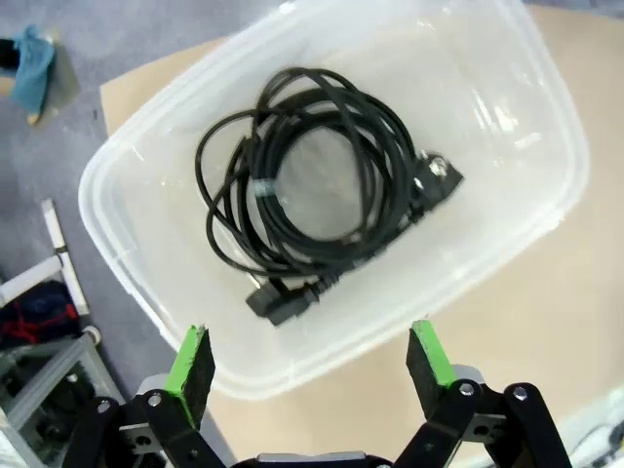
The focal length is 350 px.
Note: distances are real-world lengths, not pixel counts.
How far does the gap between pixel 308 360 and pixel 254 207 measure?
0.135m

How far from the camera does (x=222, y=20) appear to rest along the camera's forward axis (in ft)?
3.407

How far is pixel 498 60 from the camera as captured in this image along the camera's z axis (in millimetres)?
223

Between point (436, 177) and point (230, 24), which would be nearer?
point (436, 177)

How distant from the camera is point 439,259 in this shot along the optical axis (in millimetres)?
339

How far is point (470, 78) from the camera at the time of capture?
271 millimetres

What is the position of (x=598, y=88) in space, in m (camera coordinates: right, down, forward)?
(0.344, -0.183, 0.290)

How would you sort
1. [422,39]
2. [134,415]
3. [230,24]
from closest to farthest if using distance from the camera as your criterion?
[134,415] < [422,39] < [230,24]

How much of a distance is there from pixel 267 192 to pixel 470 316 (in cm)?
26.3

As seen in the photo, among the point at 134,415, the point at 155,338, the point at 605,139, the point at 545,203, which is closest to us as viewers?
the point at 134,415

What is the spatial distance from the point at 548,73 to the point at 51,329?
5.549 ft

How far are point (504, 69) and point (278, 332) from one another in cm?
29.6

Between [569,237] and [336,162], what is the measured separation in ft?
0.961

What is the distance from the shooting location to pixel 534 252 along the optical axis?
34.2 cm

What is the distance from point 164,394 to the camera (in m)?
0.094

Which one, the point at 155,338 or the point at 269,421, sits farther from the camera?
the point at 155,338

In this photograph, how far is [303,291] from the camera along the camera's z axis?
0.897 feet

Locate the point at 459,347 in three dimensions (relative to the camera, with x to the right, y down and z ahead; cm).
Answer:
(17.2, 12.2, 37.0)

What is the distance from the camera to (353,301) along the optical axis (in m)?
0.349

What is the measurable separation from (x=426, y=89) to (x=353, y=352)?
231mm

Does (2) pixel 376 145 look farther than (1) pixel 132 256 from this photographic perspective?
Yes

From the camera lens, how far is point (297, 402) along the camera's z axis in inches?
15.06

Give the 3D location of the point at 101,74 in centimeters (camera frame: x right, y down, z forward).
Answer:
(-78.6, -63.0, 106.7)
